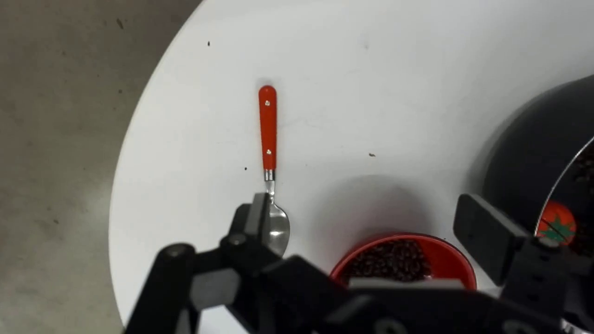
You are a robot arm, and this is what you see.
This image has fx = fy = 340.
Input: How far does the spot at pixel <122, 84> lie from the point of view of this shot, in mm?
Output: 1028
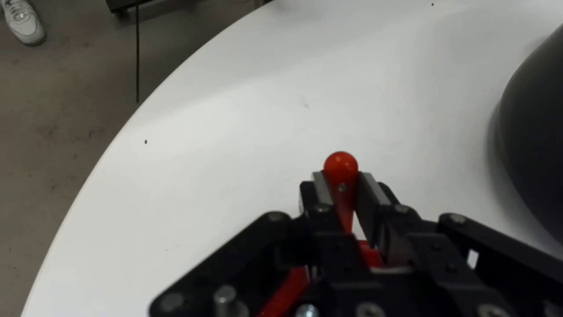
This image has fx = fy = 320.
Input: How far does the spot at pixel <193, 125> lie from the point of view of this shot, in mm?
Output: 291
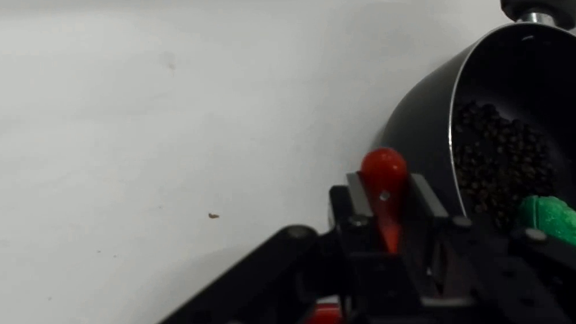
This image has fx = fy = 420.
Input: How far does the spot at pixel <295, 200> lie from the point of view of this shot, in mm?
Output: 302
